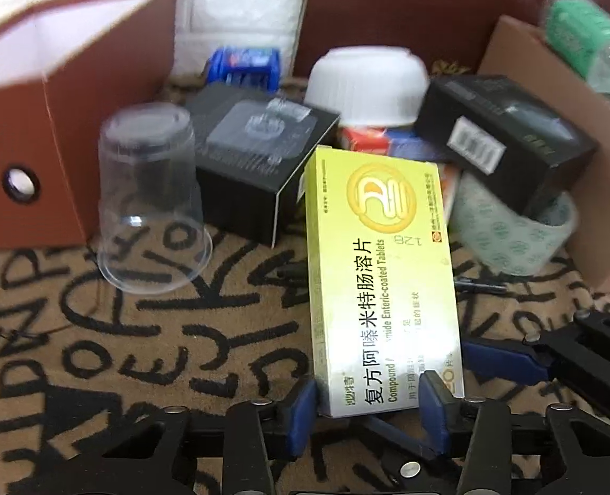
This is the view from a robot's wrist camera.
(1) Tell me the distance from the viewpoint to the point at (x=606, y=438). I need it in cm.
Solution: 6.0 cm
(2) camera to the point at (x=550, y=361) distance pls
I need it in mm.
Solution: 132 mm
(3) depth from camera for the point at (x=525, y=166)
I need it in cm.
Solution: 20.1 cm
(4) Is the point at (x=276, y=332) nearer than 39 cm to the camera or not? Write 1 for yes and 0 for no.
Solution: 1
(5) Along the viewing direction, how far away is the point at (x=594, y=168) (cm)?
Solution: 24.2 cm
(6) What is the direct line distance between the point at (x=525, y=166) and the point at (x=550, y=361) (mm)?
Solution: 120 mm
